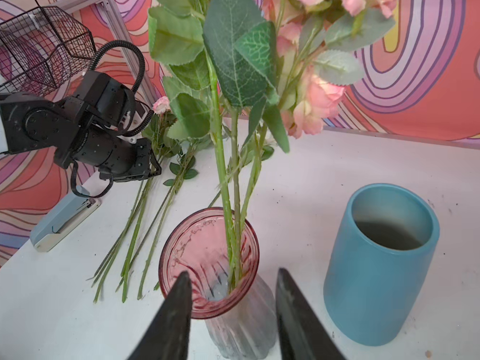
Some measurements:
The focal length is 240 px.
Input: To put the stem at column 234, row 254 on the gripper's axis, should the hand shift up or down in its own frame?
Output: down
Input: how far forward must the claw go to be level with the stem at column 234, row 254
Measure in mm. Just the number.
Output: 101
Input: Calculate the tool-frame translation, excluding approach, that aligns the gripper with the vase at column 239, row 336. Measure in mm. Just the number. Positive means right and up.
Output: (9, -239)
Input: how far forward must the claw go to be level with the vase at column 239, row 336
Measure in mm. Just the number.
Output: 104
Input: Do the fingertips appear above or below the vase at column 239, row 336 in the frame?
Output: above
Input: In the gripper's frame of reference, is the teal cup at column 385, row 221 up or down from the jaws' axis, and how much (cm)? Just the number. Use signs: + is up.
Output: -9.8
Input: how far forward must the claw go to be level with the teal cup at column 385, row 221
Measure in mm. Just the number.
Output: 138
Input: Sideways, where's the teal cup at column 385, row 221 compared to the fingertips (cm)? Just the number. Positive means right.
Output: 16.6
